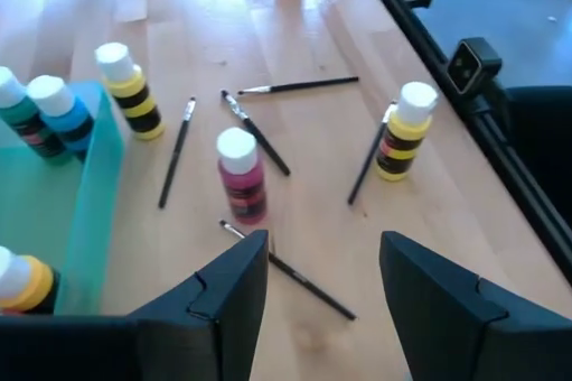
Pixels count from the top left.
From the camera's view, to catch the yellow bottle @ (410, 121) before it topples sideways into the pink-red bottle @ (240, 161), put the support on its left or right side?
A: right
B: left
Answer: B
If image x increased to the left instead, would the x of the pink-red bottle @ (240, 161) minus the x of the yellow bottle @ (410, 121) be positive or negative?
A: positive
B: negative
Answer: A
